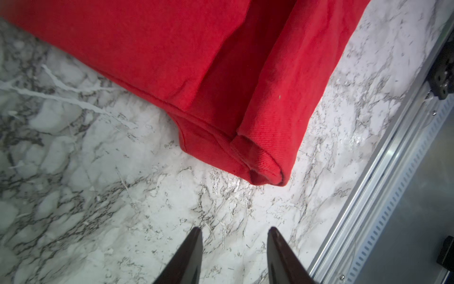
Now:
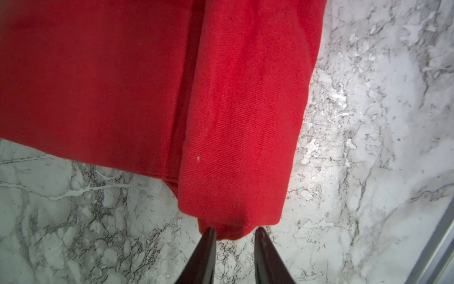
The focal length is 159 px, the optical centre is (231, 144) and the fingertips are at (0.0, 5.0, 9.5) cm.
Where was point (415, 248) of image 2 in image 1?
[327, 228]
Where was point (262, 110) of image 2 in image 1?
[311, 89]
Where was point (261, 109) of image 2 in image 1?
[311, 88]
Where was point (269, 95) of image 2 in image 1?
[316, 81]
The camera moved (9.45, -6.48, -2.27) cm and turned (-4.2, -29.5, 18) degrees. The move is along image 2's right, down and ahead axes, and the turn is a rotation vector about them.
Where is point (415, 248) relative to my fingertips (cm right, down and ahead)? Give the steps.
Same point in image 1: (327, 228)
Lens distortion: small
Without the rotation = (327, 228) rotated by (4.2, 29.5, -18) degrees = (551, 197)
Disparity in x = 551 - 415 = 136 px
Pixels from centre = 551 - 231 = 320 px
Depth = (focal length × move right - pixels from centre × move ahead) / disparity = (159 × 9.45 - 320 × (-2.27)) / 136 = (1502.55 - (-726.4)) / 136 = 2228.95 / 136 = 16.4 cm
Right of the camera ≈ 19.1 cm
Down from the camera ≈ 10.1 cm
Offset = (right, down, depth) - fingertips = (19.1, 10.1, 16.4) - (0.0, 5.0, 9.5) = (19.1, 5.1, 6.9) cm
If I closed now, would that point be between the fingertips? no
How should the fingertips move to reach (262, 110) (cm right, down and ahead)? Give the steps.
Same point in image 1: (311, 89)
Lens distortion: small
Without the rotation = (311, 89) rotated by (4.2, 29.5, -18) degrees = (430, -13)
Disparity in x = 430 - 262 = 168 px
Pixels from centre = 430 - 231 = 199 px
Depth = (focal length × move right - pixels from centre × move ahead) / disparity = (159 × 9.45 - 199 × (-2.27)) / 168 = (1502.55 - (-451.73)) / 168 = 1954.28 / 168 = 11.6 cm
Right of the camera ≈ 2.2 cm
Down from the camera ≈ -2.3 cm
Offset = (right, down, depth) - fingertips = (2.2, -2.3, 11.6) - (0.0, 5.0, 9.5) = (2.2, -7.3, 2.1) cm
If I closed now, would that point be between the fingertips? no
